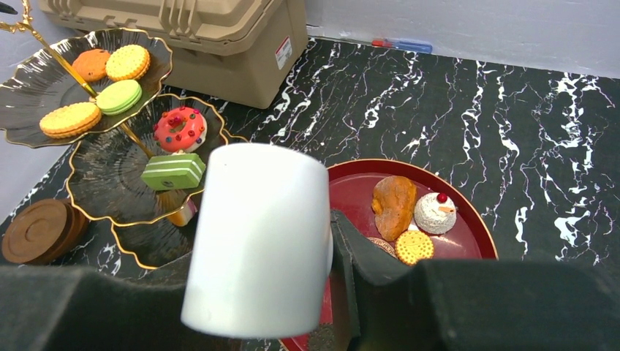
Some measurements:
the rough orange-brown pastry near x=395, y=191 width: 5.6cm
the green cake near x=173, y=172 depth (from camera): 37.0cm
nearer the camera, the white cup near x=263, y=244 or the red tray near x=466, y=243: the white cup
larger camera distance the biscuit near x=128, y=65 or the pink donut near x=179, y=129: the pink donut
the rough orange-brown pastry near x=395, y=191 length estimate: 9.4cm
